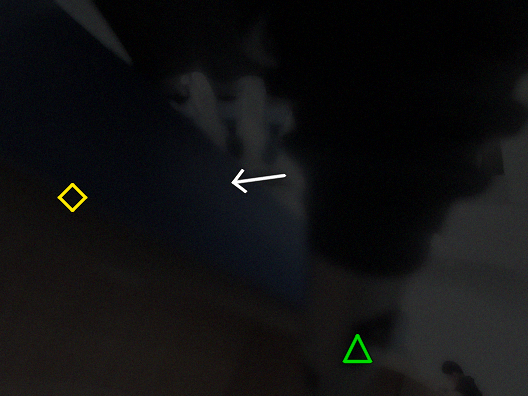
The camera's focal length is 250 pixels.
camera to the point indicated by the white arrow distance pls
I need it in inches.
4.0 inches
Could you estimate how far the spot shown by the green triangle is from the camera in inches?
2.9 inches
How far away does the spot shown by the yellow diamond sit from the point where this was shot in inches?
2.4 inches
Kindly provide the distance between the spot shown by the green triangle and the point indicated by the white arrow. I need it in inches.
2.8 inches
